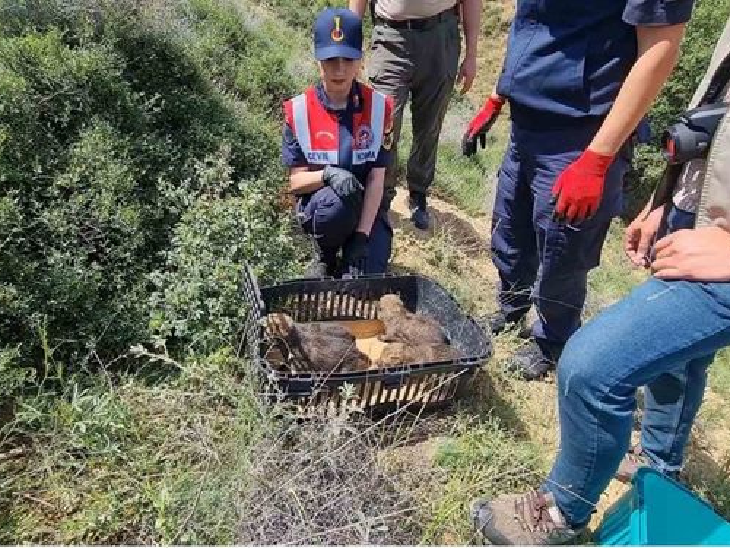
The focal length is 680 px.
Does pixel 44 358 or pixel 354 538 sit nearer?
pixel 354 538

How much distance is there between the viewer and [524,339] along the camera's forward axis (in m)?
3.54

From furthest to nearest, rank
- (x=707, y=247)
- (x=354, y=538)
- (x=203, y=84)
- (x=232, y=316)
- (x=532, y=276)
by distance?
(x=203, y=84) > (x=532, y=276) > (x=232, y=316) > (x=354, y=538) > (x=707, y=247)

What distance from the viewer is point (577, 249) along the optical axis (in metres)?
2.79

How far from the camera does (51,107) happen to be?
10.7 feet

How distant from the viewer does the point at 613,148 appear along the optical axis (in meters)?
2.33

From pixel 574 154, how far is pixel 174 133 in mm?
2259

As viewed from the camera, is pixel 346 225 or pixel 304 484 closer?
pixel 304 484

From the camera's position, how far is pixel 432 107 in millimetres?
4553

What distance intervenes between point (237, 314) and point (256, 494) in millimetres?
949

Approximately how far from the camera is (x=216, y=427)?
2412 mm

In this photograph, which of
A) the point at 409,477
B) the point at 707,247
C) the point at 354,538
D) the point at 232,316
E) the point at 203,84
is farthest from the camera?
the point at 203,84

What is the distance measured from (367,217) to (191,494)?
164cm

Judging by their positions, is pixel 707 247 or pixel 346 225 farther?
pixel 346 225

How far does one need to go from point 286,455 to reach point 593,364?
1010mm

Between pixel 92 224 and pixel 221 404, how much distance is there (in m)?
1.05

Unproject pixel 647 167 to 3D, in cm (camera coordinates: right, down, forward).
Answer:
(673, -254, 1626)

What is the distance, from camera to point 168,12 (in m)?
4.53

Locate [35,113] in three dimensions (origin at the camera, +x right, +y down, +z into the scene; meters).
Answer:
(-1.55, -0.76, 3.15)

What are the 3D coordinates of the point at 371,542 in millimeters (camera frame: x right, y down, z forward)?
(20, 818, 2059)

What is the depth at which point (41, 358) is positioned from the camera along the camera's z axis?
2609 mm

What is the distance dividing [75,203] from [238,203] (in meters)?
0.72

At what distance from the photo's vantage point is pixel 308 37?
930 centimetres
